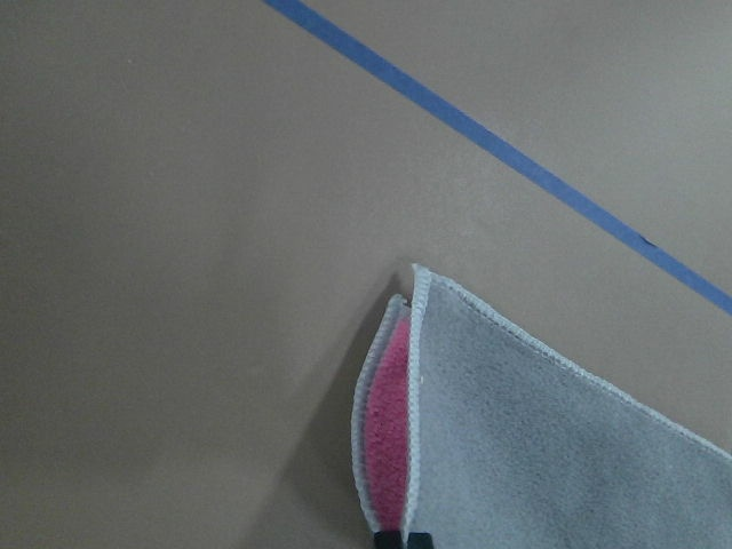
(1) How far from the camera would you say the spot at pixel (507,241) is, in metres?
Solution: roughly 0.249m
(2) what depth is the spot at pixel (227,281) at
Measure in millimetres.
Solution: roughly 197mm
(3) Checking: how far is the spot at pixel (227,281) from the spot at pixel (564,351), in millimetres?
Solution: roughly 160mm
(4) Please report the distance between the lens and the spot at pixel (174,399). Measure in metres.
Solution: roughly 0.184m
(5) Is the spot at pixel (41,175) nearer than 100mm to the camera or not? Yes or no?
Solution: no
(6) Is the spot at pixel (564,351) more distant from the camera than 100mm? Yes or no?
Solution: yes
